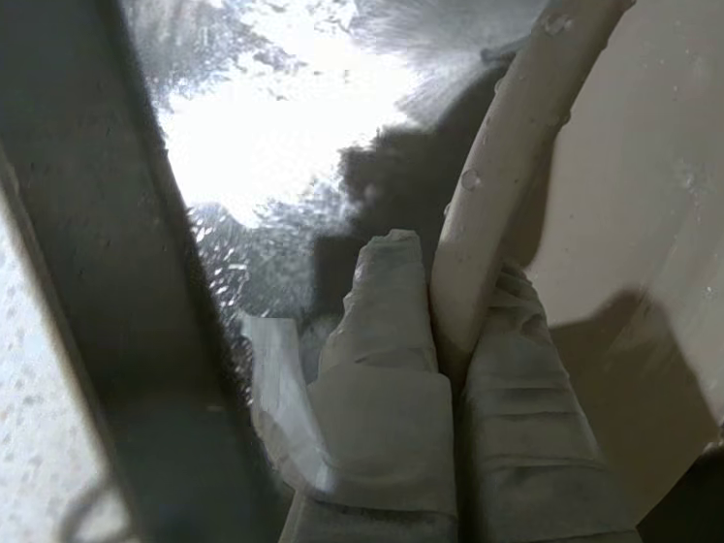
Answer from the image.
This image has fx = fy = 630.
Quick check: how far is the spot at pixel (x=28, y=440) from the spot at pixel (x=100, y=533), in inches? 1.7 inches
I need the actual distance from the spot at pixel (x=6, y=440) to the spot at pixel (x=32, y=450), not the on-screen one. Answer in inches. 0.4 inches
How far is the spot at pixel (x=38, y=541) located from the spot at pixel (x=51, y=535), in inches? 0.2 inches
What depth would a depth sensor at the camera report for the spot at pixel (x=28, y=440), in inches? 8.5 inches
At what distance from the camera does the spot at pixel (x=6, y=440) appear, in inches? 8.4 inches
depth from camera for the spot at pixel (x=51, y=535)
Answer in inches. 8.8 inches
